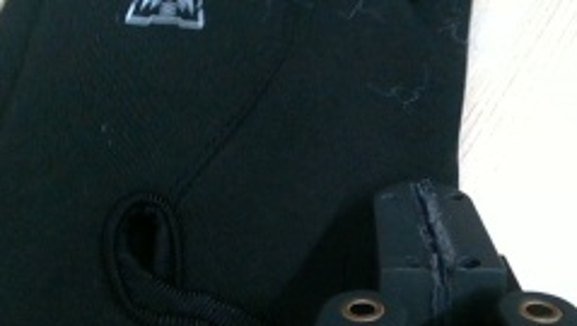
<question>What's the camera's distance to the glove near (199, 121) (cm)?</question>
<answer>Roughly 11.2 cm.</answer>
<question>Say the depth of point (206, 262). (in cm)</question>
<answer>It's 9.7 cm away.</answer>
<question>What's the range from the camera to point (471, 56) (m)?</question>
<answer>Point (471, 56) sits about 0.150 m away.</answer>
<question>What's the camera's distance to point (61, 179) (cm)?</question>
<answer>The depth is 10.1 cm.</answer>
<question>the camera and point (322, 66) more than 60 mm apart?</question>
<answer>Yes</answer>
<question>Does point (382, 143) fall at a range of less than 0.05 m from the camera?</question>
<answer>No</answer>
